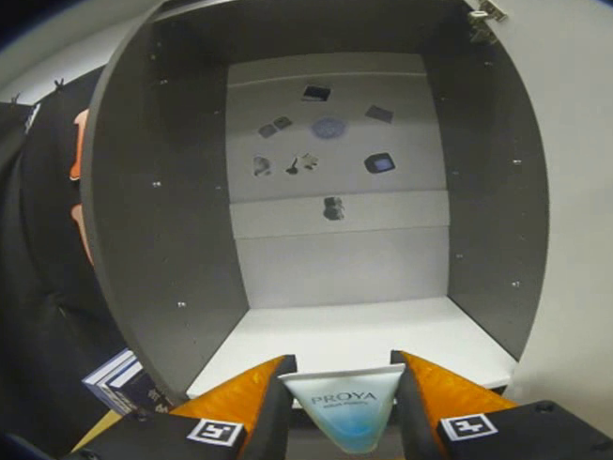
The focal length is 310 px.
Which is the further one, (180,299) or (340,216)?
(340,216)

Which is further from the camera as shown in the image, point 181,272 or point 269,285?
point 269,285

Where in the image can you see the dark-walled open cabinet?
(161, 214)

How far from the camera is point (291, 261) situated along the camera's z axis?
0.526 m

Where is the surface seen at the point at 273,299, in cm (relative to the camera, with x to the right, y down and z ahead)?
(-6.1, 14.3, 53.9)

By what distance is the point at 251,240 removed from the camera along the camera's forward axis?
526mm

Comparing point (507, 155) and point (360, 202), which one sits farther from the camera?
point (360, 202)

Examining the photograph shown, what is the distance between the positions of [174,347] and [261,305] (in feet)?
0.858

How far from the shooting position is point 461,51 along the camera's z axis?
315 millimetres

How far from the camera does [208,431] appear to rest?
0.222ft

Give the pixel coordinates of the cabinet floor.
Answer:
(353,337)

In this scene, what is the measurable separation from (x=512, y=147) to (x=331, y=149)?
29.7 cm

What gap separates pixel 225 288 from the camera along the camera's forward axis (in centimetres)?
45.7

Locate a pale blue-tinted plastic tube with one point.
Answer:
(344,406)

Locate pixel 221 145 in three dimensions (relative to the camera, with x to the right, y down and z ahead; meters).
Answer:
(-0.146, -0.165, 0.490)

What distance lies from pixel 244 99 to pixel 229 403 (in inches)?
21.15

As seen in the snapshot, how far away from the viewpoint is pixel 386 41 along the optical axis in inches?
16.83

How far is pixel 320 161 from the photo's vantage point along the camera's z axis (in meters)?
0.503

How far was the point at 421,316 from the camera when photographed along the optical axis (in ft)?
1.438

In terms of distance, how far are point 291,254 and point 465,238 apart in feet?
0.939
